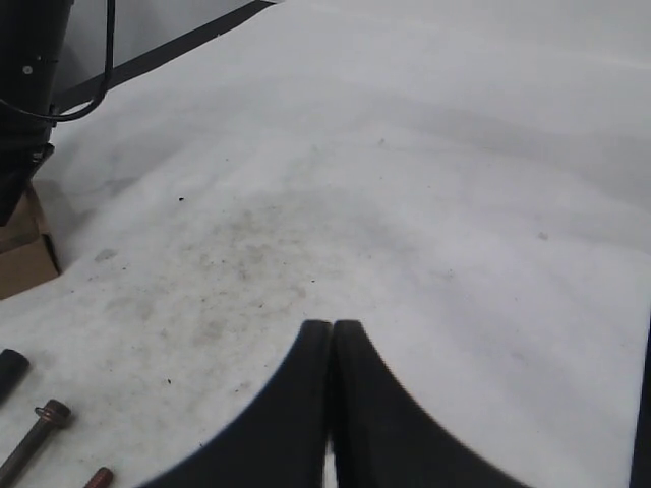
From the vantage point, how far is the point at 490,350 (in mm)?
321

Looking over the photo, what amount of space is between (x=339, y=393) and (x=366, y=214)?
0.336 m

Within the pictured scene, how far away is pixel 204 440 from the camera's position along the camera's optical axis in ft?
0.923

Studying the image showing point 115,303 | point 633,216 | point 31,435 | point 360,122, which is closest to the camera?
point 31,435

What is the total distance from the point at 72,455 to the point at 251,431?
260 millimetres

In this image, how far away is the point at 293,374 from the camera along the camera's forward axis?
89 millimetres

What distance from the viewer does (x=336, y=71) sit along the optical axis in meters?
0.641

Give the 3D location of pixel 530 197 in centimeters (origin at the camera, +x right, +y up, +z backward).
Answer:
(17.6, 2.1, -43.6)

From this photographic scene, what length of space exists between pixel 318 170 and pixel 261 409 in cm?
40.7

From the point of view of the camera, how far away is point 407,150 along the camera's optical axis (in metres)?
0.499

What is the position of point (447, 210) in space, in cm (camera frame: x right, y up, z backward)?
(10.3, 1.0, -42.7)

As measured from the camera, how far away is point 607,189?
0.441 meters

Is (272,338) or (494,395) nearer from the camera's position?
(494,395)

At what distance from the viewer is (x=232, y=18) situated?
800 millimetres

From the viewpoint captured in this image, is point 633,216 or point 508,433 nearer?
point 508,433

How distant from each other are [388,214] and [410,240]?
0.120ft

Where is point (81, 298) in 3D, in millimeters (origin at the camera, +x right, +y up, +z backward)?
(-175, -54, -363)

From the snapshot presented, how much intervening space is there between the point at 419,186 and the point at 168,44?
469 mm

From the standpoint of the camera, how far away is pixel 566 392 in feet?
0.976

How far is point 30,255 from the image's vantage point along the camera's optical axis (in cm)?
35.8

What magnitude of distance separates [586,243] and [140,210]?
36.6cm

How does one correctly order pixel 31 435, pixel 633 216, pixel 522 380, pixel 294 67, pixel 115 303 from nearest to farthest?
pixel 31 435, pixel 522 380, pixel 115 303, pixel 633 216, pixel 294 67

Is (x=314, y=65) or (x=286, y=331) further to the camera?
(x=314, y=65)
